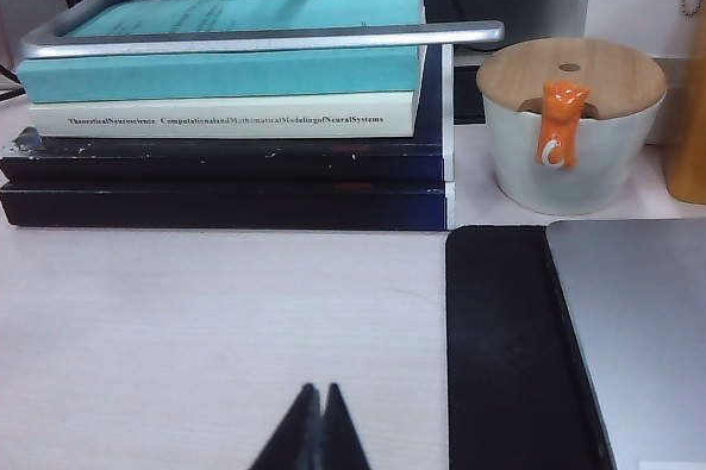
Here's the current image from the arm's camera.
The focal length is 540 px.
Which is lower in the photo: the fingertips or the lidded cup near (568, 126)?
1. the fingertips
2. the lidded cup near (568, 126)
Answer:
1. the fingertips
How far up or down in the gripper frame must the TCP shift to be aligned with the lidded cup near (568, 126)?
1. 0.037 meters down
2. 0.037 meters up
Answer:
1. 0.037 meters down
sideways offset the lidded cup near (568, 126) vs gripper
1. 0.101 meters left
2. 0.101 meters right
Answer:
2. 0.101 meters right
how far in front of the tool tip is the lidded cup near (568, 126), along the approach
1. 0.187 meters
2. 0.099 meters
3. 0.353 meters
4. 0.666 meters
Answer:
1. 0.187 meters
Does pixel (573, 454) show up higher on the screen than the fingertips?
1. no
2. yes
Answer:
1. no
